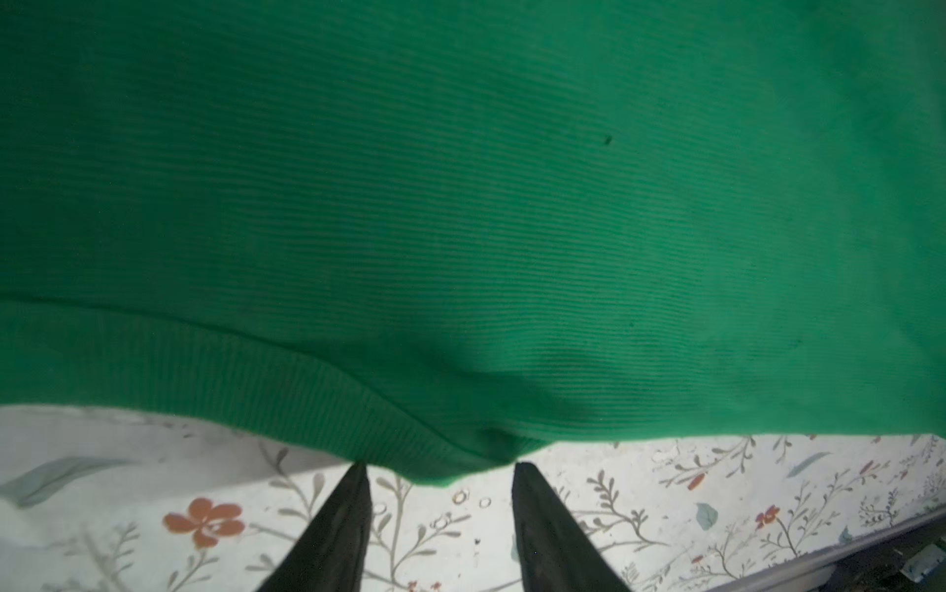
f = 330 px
(1) How far should the end effector advance along its axis to be level with the green fabric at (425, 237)? Tell me briefly.
Solution: Around 17 mm forward.
(2) How far apart sideways are the gripper tips and the green fabric, and in what direction? Tell me briefly.
Solution: 4 mm left to line up with the green fabric.
